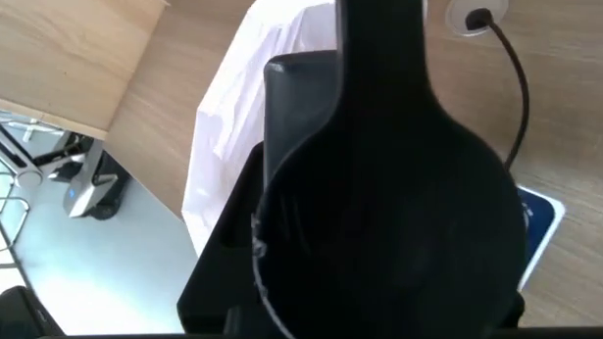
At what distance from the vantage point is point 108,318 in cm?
159.8

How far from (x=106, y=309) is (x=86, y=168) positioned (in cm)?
73.8

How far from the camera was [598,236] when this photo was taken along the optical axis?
24.4 cm

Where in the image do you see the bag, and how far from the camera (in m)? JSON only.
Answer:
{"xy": [225, 128], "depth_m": 0.377}

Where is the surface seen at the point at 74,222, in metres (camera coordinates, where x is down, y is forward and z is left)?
(0.337, 1.980, 1.437)

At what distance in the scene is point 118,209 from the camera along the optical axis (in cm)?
177.3

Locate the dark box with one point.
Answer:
(308, 108)

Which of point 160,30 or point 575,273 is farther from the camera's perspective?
point 160,30

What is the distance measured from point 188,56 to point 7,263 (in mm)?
2669

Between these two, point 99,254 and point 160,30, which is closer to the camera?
point 160,30

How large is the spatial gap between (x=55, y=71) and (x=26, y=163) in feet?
4.308

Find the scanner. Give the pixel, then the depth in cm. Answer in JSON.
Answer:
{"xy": [541, 218], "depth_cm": 21.5}

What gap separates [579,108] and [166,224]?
5.219 ft

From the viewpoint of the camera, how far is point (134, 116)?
1.969 feet

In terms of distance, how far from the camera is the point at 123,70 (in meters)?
0.627

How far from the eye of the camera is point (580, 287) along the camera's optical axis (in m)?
0.243

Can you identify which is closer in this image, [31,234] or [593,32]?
[593,32]

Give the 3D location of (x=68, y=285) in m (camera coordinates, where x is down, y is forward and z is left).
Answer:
(0.685, 1.847, 1.375)

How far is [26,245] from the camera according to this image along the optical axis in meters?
2.219

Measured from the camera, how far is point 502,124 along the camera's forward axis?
293 millimetres
